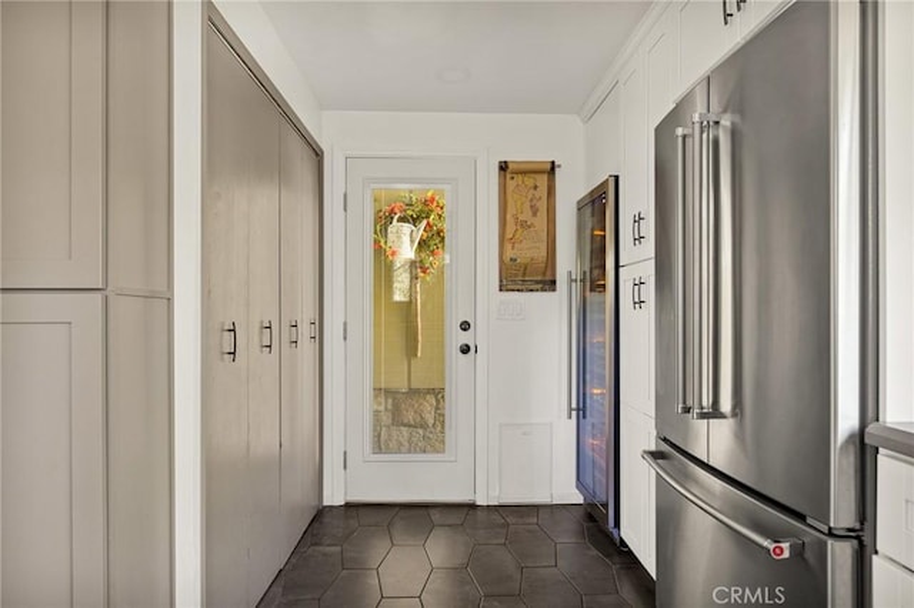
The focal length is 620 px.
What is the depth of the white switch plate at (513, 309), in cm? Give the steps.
Edge pixels: (496, 309), (525, 309)
Physical span ≈ 18.2 cm
Span in pixels = 525 - 496 = 29 px
Depth = focal length × physical span / span in pixels = 620 × 18.2 / 29 = 389.1 cm
